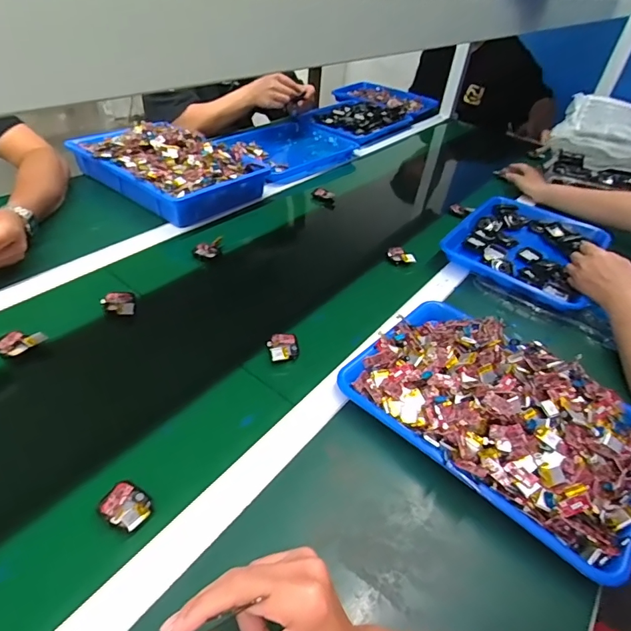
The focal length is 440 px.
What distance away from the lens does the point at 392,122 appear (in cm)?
134.2

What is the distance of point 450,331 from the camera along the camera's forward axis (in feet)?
1.862

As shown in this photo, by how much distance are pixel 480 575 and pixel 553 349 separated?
0.444m

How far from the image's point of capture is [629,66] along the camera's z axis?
1163mm

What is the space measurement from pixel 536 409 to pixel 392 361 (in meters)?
0.169

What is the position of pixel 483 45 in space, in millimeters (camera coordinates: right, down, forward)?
(602, -966, 1576)

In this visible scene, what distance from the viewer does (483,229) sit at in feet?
2.823

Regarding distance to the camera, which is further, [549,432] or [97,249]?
[97,249]

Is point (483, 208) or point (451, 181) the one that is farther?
point (451, 181)

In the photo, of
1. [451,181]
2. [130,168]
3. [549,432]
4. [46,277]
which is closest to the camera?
[549,432]

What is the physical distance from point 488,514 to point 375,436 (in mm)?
133

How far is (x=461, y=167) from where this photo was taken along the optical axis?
2.058m

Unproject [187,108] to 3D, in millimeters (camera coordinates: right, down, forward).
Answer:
(-336, -542, 1154)

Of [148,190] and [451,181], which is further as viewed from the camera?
[451,181]

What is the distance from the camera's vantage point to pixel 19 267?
0.667 metres

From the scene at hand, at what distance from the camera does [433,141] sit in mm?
1632

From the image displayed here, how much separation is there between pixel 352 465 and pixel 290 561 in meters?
0.188

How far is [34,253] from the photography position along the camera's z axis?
2.253 ft

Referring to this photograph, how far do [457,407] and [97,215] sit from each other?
0.706 m

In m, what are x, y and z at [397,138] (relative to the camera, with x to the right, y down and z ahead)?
(0.247, -0.531, 1.322)

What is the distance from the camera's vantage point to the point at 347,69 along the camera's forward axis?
7.151 ft

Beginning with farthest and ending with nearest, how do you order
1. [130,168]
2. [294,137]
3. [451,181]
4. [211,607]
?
[451,181]
[294,137]
[130,168]
[211,607]

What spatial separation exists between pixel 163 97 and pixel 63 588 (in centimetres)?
111.0
